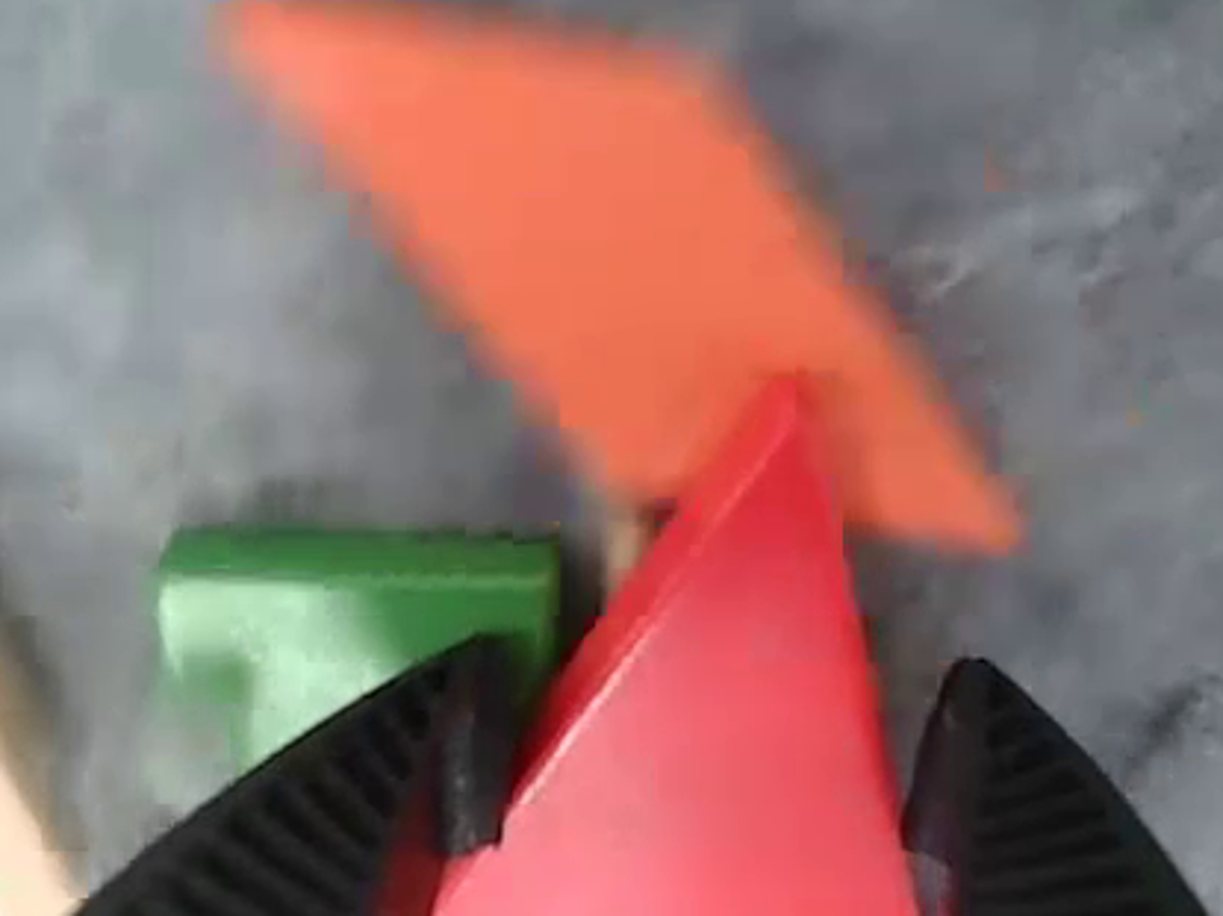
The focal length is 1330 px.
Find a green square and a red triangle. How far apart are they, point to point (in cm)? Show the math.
Green square: pixel (287, 622), depth ~ 11.7 cm
Red triangle: pixel (688, 908), depth ~ 11.7 cm
Offset across the image ~ 4.3 cm
Depth offset = 11.7 - 11.7 = 0.0 cm
Total distance = sqrt(offset across the image**2 + depth offset**2) = sqrt(4.3**2 + 0.0**2) = 4.3 cm
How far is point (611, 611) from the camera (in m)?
0.112
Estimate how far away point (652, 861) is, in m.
0.114
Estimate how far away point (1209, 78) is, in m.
0.098
